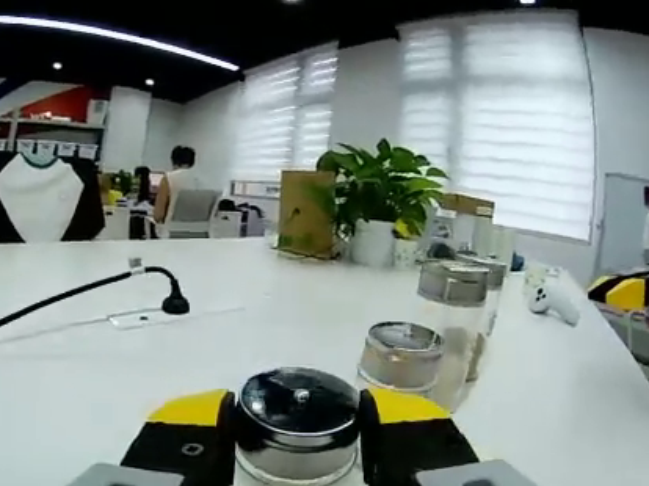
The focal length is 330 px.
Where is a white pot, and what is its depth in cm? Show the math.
Pixel: (372, 246)
Edge pixels: (351, 242), (392, 245)
Size in the image = sqrt((392 - 351)^2 + (245 - 242)^2) = 41 px
Physical size ≈ 11.3 cm
Depth = focal length * physical size / size in the image = 330 * 11.3 / 41 = 91.0 cm
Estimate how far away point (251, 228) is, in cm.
351.2
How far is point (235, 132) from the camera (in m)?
4.191
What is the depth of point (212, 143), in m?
4.545
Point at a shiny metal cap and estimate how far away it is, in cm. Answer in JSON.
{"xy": [298, 430], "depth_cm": 8.6}
